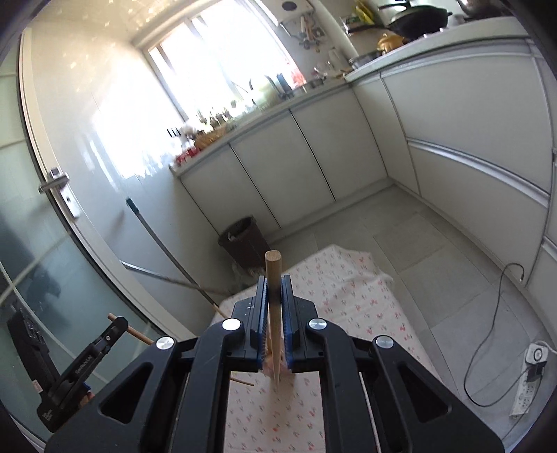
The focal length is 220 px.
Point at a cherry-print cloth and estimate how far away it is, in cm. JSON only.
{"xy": [351, 293], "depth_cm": 52.1}
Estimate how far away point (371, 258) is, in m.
0.64
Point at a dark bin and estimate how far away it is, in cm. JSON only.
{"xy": [242, 239], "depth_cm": 113.7}
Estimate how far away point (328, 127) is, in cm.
111.6
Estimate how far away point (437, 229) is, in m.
0.80
